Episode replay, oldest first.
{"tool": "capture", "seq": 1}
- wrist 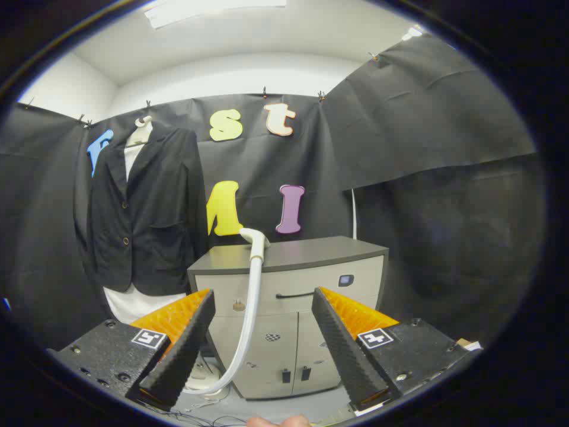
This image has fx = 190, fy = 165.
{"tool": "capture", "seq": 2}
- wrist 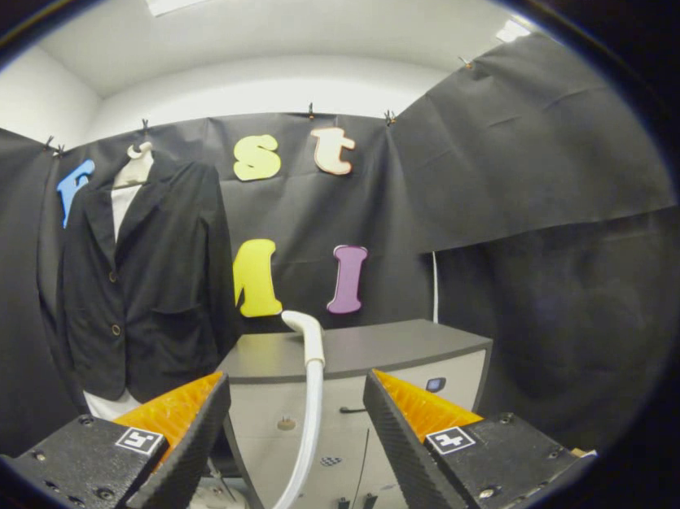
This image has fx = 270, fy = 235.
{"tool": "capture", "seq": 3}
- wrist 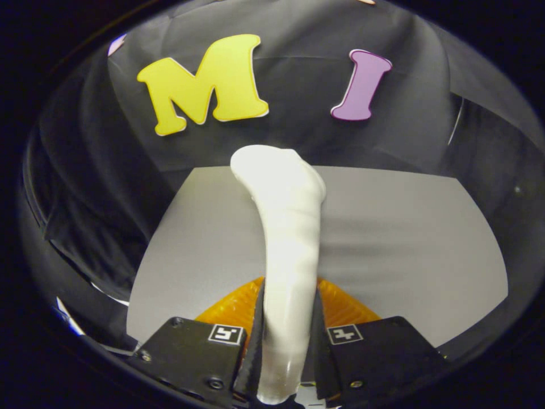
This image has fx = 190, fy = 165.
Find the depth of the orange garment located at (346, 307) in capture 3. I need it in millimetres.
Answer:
The camera is 88 millimeters from the orange garment located at (346, 307) in capture 3.
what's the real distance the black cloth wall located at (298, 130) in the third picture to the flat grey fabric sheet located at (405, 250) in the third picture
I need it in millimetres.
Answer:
Roughly 497 millimeters.
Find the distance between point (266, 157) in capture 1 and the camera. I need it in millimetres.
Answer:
I'd estimate 1023 millimeters.
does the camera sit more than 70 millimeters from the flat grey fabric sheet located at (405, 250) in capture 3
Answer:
Yes.
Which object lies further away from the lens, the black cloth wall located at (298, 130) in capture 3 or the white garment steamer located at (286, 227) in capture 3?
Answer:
The black cloth wall is further away.
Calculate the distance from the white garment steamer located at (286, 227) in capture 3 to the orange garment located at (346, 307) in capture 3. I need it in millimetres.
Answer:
The distance is about 76 millimeters.
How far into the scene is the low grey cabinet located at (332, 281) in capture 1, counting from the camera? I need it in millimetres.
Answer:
Looks like 463 millimeters.
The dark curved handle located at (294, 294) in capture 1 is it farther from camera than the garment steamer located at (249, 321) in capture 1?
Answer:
Yes.
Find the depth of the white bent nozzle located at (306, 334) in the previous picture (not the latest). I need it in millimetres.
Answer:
Maybe 478 millimeters.
